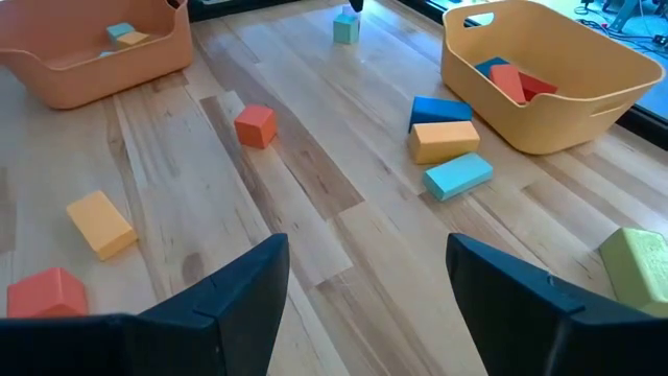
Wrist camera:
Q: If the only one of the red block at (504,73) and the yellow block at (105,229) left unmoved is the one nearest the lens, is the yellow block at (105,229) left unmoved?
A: yes
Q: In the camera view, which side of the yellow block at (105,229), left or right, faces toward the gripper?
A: right
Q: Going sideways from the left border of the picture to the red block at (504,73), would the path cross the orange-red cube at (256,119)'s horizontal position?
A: yes
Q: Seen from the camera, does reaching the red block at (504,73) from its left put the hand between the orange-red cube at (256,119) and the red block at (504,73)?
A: yes
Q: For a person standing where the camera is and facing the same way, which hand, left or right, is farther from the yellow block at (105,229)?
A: right
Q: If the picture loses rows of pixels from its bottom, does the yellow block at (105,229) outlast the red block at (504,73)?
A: no
